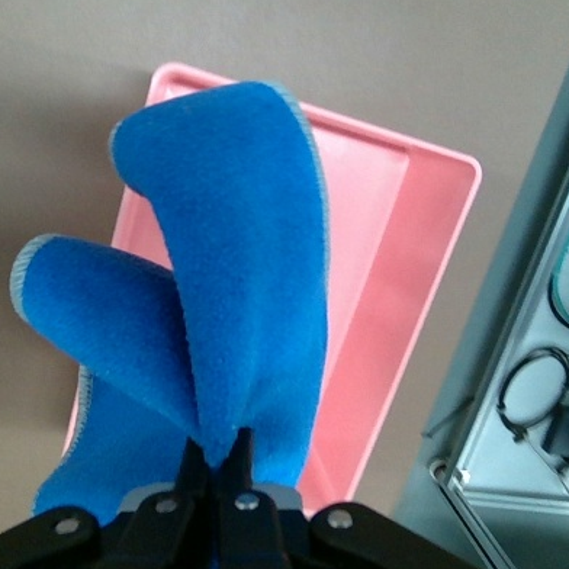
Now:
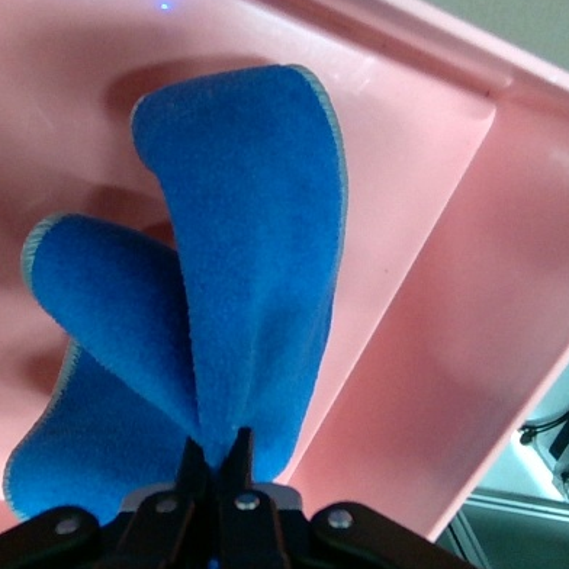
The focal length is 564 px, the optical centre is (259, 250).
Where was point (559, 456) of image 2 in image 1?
[551, 450]
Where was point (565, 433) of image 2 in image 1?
[552, 428]
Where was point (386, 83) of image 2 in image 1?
[352, 150]
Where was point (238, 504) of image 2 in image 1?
on the gripper
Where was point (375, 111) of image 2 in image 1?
[348, 164]
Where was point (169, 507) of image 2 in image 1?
on the gripper
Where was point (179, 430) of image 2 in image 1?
moved
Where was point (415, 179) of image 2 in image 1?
[373, 196]
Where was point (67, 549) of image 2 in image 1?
on the gripper
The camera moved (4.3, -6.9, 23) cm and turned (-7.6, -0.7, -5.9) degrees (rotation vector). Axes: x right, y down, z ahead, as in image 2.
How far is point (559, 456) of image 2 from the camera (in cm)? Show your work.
Match in image 1: (551, 450)
Lens distortion: small
Corrected for the turn = (551, 450) rotated by (7.6, 0.7, 5.9) degrees = (530, 398)
Shift in y = 398 - 456 = -58 px
Pixels from centre = 398 - 250 = 148 px
Depth = (focal length * move down - pixels from centre * move ahead) / shift = (564 * (-6.9) - 148 * 23) / (-58) = (-3891.6 - 3404) / (-58) = -7295.6 / (-58) = 125.8 cm
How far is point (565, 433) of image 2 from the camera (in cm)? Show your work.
Match in image 1: (552, 428)
Lens distortion: small
Corrected for the turn = (552, 428) rotated by (7.6, 0.7, 5.9) degrees = (535, 378)
Shift in y = 378 - 433 = -55 px
Pixels from centre = 378 - 250 = 128 px
Depth = (focal length * move down - pixels from centre * move ahead) / shift = (564 * (-6.9) - 128 * 23) / (-55) = (-3891.6 - 2944) / (-55) = -6835.6 / (-55) = 124.3 cm
